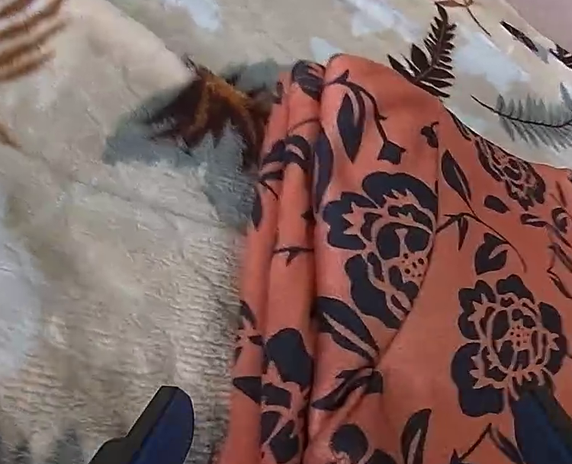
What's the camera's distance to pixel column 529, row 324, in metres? Approximately 0.186 metres.
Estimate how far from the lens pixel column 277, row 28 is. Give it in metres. Approximately 0.285 metres.
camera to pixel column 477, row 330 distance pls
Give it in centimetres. Approximately 16.9 centimetres.
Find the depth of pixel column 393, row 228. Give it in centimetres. Approximately 16.9 centimetres.
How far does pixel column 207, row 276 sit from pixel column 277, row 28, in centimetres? Approximately 18.5 centimetres.
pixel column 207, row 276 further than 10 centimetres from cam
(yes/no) Yes.
